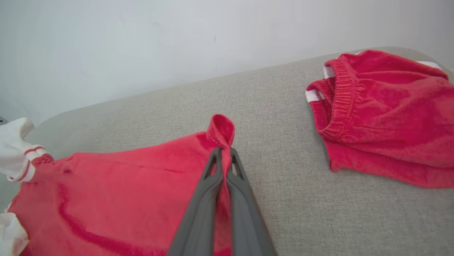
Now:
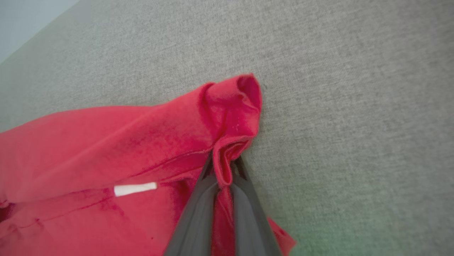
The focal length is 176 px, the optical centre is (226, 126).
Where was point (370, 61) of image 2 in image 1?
[336, 245]
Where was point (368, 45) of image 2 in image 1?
[337, 232]
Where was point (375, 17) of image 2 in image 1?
[343, 212]
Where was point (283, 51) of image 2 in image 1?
[285, 217]
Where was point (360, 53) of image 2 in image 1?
[331, 237]
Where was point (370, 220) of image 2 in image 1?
out of view
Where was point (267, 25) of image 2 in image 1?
[278, 193]
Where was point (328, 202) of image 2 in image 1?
out of view
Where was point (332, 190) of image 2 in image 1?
out of view
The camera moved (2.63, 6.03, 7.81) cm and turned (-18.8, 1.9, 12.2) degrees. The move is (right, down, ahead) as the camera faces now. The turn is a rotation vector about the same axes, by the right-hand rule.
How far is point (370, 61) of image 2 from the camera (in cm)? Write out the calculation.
In image 1: (336, 245)
Lens distortion: small
Corrected for the turn = (336, 245) rotated by (18.8, -1.9, -12.2) degrees = (329, 153)
Parallax in y = 153 - 61 = 92 px
Pixels from centre = 153 - 126 = 27 px
Depth = (focal length * move down - pixels from centre * move ahead) / parallax = (176 * 6.03 - 27 * 7.81) / 92 = (1061.28 - 210.87) / 92 = 850.41 / 92 = 9.2 cm
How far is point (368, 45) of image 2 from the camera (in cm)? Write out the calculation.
In image 1: (337, 232)
Lens distortion: small
Corrected for the turn = (337, 232) rotated by (18.8, -1.9, -12.2) degrees = (330, 142)
Parallax in y = 142 - 45 = 97 px
Pixels from centre = 142 - 126 = 16 px
Depth = (focal length * move down - pixels from centre * move ahead) / parallax = (176 * 6.03 - 16 * 7.81) / 97 = (1061.28 - 124.96) / 97 = 936.32 / 97 = 9.7 cm
